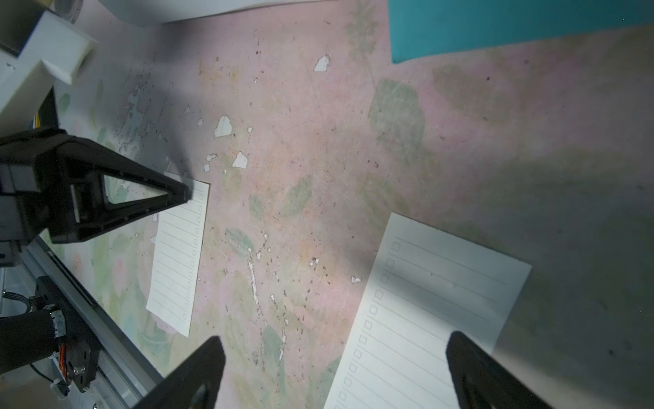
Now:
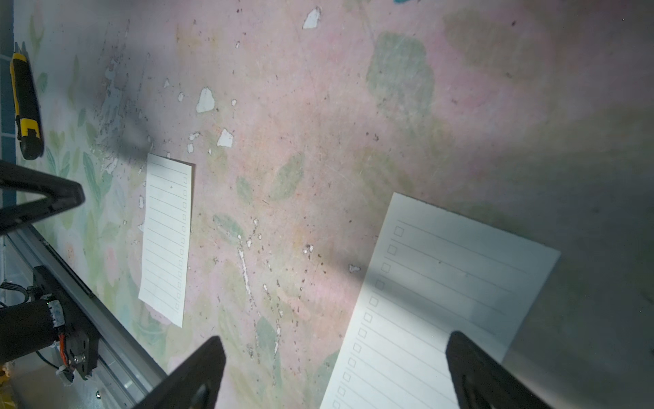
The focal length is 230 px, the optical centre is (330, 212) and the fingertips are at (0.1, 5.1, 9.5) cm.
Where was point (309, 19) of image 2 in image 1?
[320, 64]
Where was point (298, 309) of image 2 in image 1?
[303, 317]
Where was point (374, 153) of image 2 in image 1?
[375, 178]
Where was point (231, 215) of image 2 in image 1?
[243, 230]
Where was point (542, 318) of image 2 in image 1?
[519, 323]
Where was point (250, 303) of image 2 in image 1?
[257, 312]
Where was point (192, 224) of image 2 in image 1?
[204, 237]
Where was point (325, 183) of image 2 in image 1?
[331, 203]
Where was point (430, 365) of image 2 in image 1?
[424, 369]
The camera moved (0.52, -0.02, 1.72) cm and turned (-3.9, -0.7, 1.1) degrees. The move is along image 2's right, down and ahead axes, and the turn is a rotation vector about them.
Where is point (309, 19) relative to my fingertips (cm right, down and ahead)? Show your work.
In image 1: (320, 64)
Lens distortion: small
With the camera's turn undone = (320, 64) rotated by (3.9, 0.7, -1.1) degrees = (319, 41)
Parallax in y = 41 - 19 = 22 px
Pixels from centre = 41 - 212 = -171 px
Depth = (focal length · move down - pixels from centre · move ahead) / parallax = (230 · (-0.02) - (-171) · 1.72) / 22 = (-4.6 - (-294.12)) / 22 = 289.52 / 22 = 13.2 cm
Right of the camera ≈ -1.2 cm
Down from the camera ≈ -10.4 cm
From the fingertips = (right, down, depth) - fingertips = (-1.2, -10.4, 13.2) - (0.1, 5.1, 9.5) = (-1.3, -15.5, 3.7) cm
Between the fingers? no
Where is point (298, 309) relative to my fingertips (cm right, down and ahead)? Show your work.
In image 1: (303, 317)
Lens distortion: small
With the camera's turn undone = (303, 317) rotated by (3.9, 0.7, -1.1) degrees = (308, 299)
Parallax in x = 308 - 298 = 10 px
Pixels from centre = 308 - 330 = -22 px
Depth = (focal length · move right - pixels from centre · move ahead) / parallax = (230 · 0.52 - (-22) · 1.72) / 10 = (119.6 - (-37.84)) / 10 = 157.44 / 10 = 15.7 cm
Right of the camera ≈ -2.2 cm
Down from the camera ≈ 6.2 cm
From the fingertips = (right, down, depth) - fingertips = (-2.2, 6.2, 15.7) - (0.1, 5.1, 9.5) = (-2.3, 1.1, 6.2) cm
Between the fingers? no
